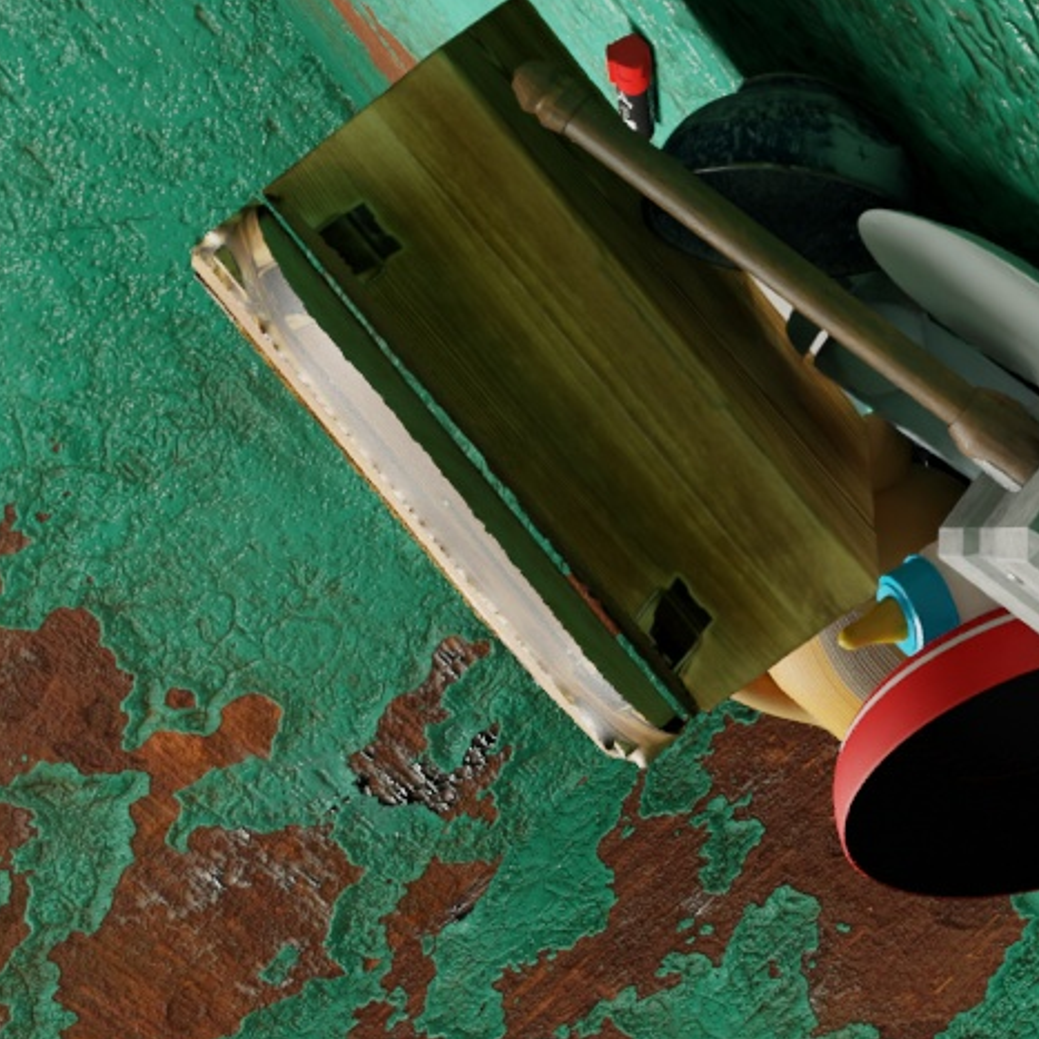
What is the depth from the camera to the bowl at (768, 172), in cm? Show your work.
Edges: (645, 209), (908, 207)
Real size across the view ≈ 10.7 cm
Apparent size = √((908 − 645)² + (209 − 207)²) = 263 px
Focal length ≈ 2040 px
Distance from the camera = focal length × real size / apparent size = 2040 × 10.7 / 263 = 83.0 cm
